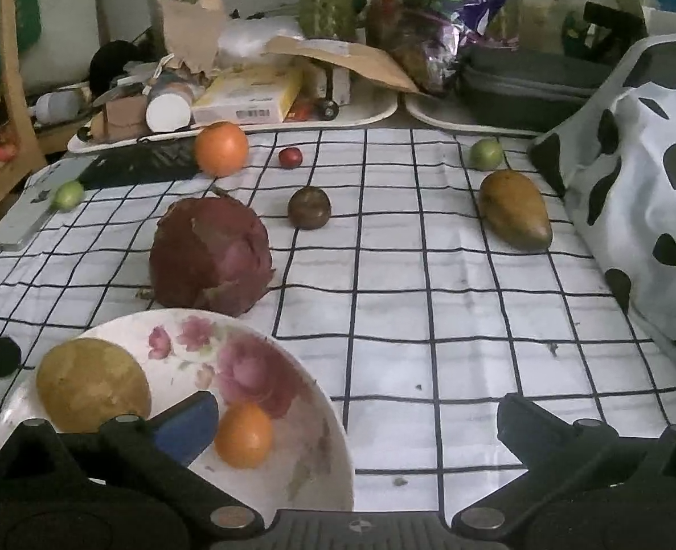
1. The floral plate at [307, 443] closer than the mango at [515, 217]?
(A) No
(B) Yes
(B)
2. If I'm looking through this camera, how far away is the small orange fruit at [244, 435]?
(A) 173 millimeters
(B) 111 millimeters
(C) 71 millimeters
(A)
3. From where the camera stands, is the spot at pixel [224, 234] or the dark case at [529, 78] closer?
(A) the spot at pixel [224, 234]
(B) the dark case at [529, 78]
(A)
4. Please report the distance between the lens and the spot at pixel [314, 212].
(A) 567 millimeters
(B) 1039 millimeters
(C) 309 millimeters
(C)
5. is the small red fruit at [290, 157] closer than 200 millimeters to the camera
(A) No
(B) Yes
(A)
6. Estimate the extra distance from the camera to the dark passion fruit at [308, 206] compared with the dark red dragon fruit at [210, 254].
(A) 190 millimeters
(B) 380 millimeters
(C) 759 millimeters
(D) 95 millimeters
(D)
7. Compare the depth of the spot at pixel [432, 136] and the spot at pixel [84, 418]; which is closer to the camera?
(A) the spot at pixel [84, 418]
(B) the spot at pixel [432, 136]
(A)
